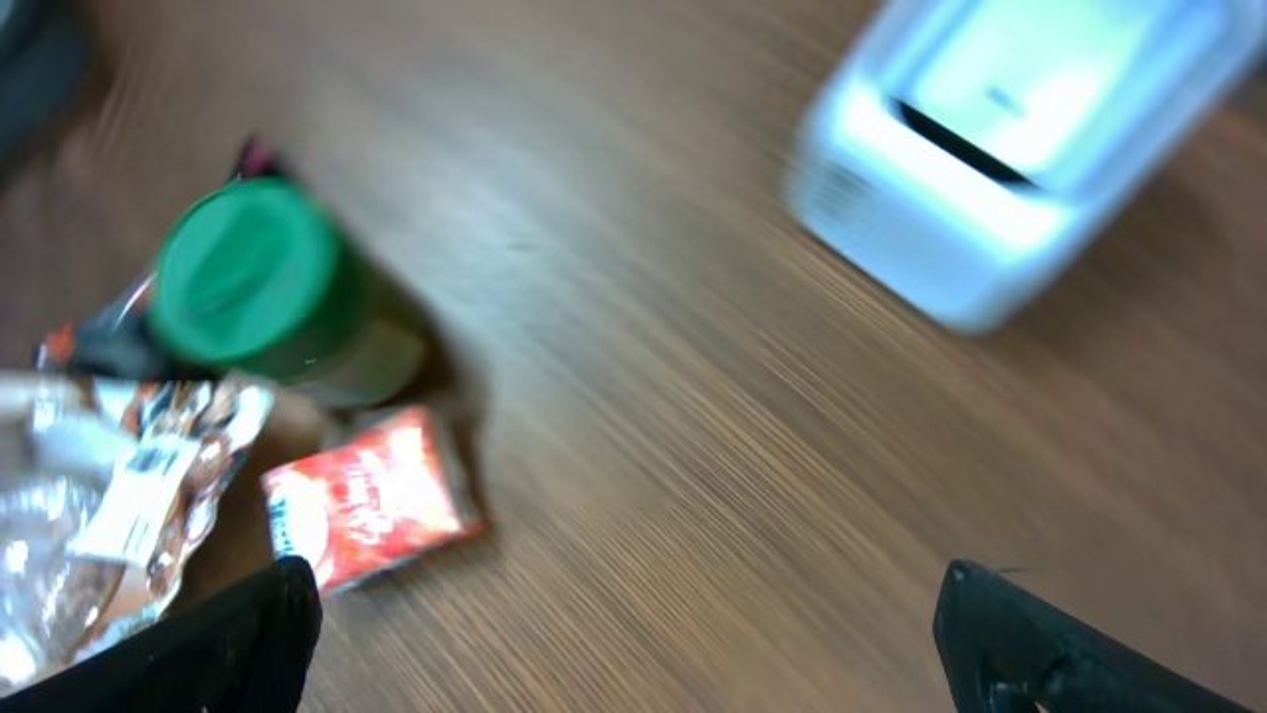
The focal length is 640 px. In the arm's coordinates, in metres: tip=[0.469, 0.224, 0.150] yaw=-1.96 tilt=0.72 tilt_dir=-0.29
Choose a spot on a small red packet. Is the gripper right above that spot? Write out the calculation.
Small red packet: pixel (371, 504)
Going straight down, the gripper lands at: (664, 561)
Gap right in the picture ≈ -0.113 m
Gap up in the picture ≈ 0.020 m
Picture right, in the arm's axes = (cos(yaw), sin(yaw)) = (cos(-1.96), sin(-1.96)) = (-0.379, -0.925)
Picture up, in the arm's axes = (-sin(yaw), cos(yaw)) = (0.925, -0.379)
Move = gap right × picture right + gap up × picture up = -0.113 × (-0.379, -0.925) + 0.020 × (0.925, -0.379) = (0.061, 0.097) m
Target = tip + move = (0.469, 0.224) + (0.061, 0.097) = (0.530, 0.321) m
Length of the move = √(0.061² + 0.097²) = 0.115 m
Lined up (within 0.02 m)? 0.115 ≥ 0.02, so no
